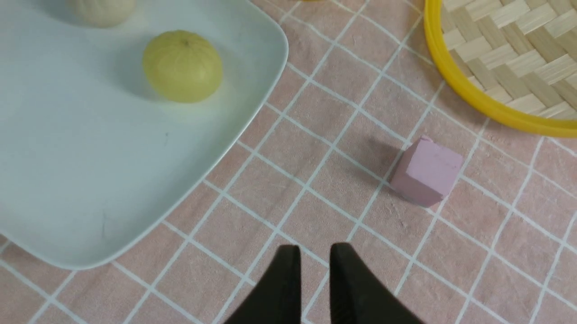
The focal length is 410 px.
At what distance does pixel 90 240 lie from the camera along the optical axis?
0.272m

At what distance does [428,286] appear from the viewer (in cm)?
29.9

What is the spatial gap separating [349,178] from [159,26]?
196 millimetres

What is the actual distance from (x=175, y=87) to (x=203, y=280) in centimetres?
13.5

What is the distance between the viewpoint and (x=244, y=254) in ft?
0.956

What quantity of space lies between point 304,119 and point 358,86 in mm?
55

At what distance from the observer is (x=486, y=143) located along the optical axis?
0.340 meters

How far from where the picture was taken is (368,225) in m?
0.308

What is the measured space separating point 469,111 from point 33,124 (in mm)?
342

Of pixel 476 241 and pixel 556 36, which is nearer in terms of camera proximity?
pixel 476 241

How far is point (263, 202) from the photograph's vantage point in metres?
0.304

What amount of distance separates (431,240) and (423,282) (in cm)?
3.1

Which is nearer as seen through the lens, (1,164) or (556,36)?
(1,164)

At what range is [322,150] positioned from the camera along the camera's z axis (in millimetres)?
322

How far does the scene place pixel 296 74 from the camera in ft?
1.120

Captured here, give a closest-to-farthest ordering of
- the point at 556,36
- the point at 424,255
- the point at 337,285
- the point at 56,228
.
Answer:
the point at 337,285, the point at 56,228, the point at 424,255, the point at 556,36

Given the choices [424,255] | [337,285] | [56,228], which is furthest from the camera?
[424,255]

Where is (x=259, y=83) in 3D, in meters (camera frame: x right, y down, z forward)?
(-0.029, -0.068, 0.318)

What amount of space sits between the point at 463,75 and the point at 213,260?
0.251m

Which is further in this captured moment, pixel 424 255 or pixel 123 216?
pixel 424 255

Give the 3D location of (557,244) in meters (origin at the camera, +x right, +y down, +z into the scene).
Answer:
(0.204, 0.059, 0.321)

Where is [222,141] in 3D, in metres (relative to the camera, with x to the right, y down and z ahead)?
(-0.055, -0.021, 0.301)

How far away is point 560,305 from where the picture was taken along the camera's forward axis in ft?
1.003
